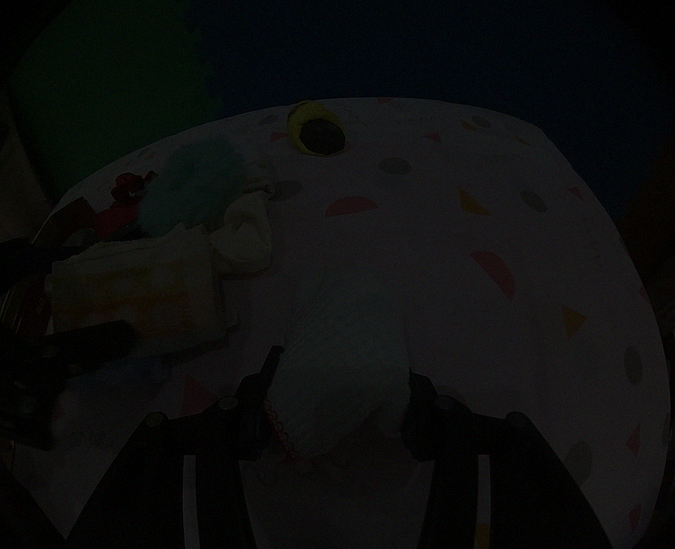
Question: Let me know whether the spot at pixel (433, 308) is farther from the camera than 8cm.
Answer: Yes

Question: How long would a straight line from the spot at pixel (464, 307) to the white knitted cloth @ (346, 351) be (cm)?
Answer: About 8.6cm

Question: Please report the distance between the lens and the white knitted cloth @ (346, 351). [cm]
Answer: About 8.8cm

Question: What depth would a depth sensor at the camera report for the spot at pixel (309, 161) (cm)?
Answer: About 23.5cm

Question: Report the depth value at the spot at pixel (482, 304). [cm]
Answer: About 13.6cm

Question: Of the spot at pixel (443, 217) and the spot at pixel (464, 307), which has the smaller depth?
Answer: The spot at pixel (464, 307)

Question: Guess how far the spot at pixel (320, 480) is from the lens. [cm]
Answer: About 9.5cm

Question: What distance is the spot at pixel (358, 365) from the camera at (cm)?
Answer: About 8.4cm

